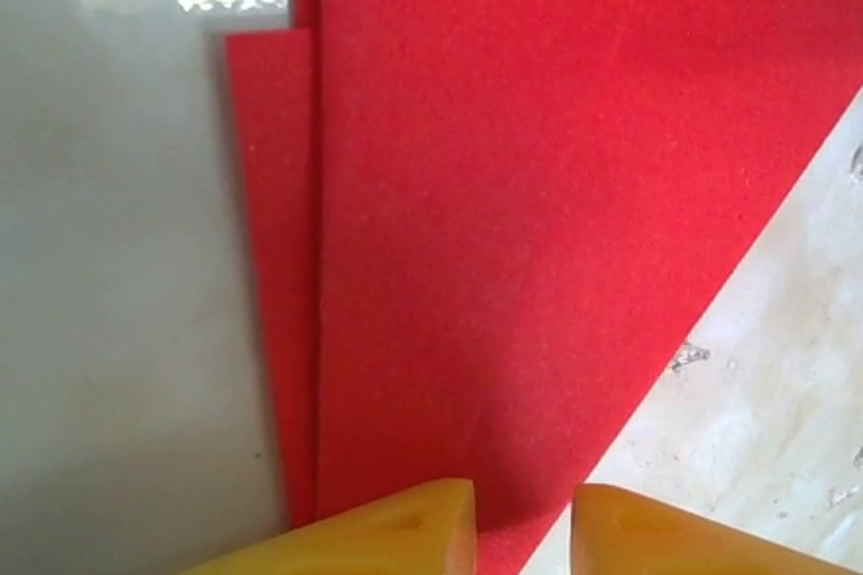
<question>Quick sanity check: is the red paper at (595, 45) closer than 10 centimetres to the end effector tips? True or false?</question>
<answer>true</answer>
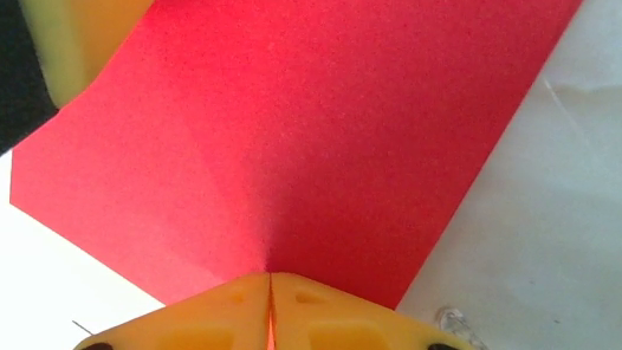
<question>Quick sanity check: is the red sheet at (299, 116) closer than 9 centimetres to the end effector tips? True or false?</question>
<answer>true</answer>
